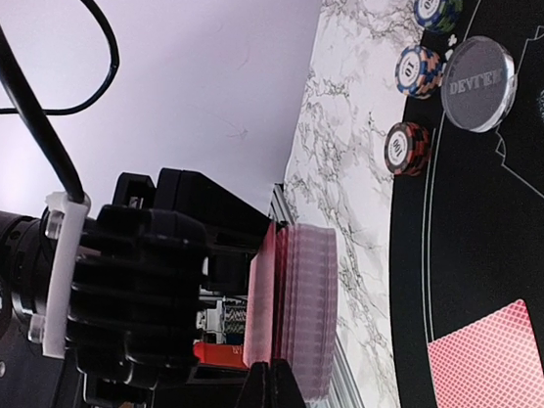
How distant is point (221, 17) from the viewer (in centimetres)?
51.2

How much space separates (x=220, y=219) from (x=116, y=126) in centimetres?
55.2

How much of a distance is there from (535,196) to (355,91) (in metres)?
0.26

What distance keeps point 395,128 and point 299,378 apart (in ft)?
0.67

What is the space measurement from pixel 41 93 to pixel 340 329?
25.74 inches

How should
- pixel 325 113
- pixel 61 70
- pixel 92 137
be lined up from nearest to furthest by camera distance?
pixel 325 113 < pixel 61 70 < pixel 92 137

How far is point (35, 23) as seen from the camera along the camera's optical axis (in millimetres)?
449

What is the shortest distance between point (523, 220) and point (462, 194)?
5.3cm

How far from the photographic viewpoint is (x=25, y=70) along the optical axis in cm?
49.3

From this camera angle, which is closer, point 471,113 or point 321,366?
point 321,366

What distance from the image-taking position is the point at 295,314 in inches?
4.10

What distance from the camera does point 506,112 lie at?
6.05 inches

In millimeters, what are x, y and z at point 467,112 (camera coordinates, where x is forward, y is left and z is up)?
(178, -120, 56)

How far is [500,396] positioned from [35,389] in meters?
5.16

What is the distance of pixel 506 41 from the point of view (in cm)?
15.0

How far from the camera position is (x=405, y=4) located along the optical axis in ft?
0.84

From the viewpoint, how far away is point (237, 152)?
665 millimetres

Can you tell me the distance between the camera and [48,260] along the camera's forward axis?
0.12m

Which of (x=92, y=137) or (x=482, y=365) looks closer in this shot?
(x=482, y=365)

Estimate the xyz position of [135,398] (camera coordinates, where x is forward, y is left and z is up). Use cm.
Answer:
(11.4, 5.5, -7.9)

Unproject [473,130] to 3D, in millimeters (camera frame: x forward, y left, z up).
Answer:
(177, -122, 44)

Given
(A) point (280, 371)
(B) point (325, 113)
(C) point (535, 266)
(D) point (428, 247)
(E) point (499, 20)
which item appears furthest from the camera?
(B) point (325, 113)
